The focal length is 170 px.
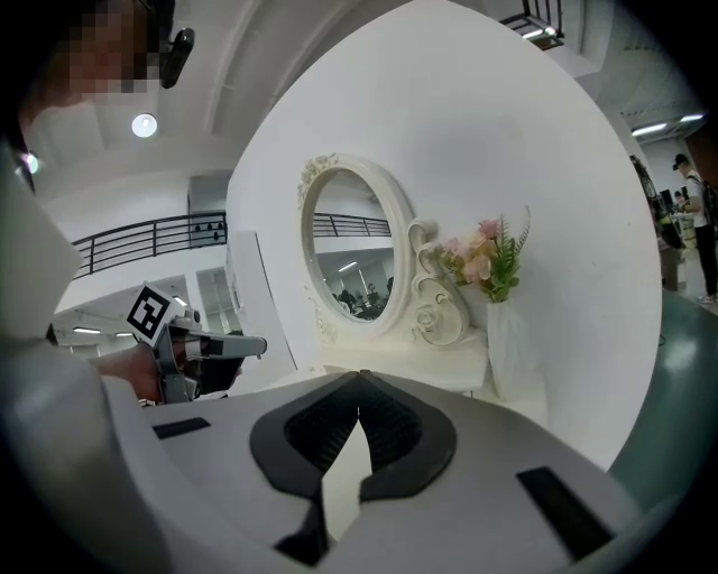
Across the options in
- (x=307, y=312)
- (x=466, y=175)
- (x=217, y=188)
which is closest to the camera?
(x=466, y=175)

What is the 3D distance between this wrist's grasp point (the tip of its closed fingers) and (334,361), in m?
0.535

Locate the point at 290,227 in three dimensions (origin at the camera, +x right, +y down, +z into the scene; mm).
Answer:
(-387, -336, 860)

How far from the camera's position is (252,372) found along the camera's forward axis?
1118 millimetres

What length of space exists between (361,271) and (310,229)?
1.123 feet

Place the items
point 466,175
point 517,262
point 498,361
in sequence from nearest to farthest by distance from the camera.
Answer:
point 517,262, point 498,361, point 466,175

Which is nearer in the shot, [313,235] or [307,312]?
[313,235]

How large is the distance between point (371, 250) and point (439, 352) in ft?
1.150

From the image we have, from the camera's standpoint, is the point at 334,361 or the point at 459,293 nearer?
the point at 459,293

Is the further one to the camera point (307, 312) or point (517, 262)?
point (307, 312)

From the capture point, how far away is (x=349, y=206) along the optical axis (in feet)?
1.797

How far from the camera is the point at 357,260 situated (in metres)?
0.580

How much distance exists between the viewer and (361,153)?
0.451 metres

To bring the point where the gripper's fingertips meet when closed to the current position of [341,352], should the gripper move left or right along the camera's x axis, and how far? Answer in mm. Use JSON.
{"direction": "left", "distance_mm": 70}

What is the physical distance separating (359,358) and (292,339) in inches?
34.22

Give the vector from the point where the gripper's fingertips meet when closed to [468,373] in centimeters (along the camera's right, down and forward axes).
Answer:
(21.0, 10.9, 16.1)

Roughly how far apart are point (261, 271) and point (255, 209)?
0.570 m

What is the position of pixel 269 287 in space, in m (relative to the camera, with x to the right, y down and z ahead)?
(-0.771, -0.005, 1.338)

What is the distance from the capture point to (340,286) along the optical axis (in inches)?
26.71

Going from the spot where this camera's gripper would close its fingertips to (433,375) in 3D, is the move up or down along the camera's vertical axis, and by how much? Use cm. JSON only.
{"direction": "down", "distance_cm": 12.7}

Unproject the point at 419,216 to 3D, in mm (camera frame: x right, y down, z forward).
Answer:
(146, -178, 392)

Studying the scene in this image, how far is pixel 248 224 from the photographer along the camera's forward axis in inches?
59.39

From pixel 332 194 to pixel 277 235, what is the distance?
1.965 feet

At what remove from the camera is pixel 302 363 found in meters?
1.206

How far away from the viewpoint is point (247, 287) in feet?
4.027

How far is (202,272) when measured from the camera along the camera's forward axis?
2.520 meters

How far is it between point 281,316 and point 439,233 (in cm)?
129.4
